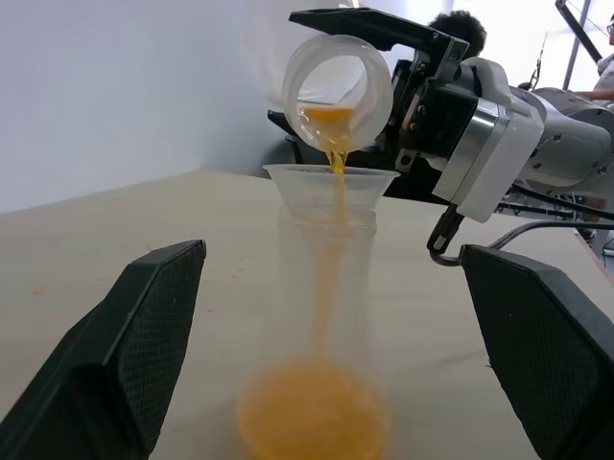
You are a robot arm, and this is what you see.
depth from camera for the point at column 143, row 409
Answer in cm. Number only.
6.5
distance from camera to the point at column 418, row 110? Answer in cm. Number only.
18.0
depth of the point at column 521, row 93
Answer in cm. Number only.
21.0
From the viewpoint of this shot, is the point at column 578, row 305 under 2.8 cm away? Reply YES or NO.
NO
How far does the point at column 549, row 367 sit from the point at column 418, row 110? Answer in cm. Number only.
14.0
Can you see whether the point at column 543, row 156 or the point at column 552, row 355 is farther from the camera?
point at column 543, row 156
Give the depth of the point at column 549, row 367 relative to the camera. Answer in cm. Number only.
6.7
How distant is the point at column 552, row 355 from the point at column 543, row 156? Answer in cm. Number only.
20.2
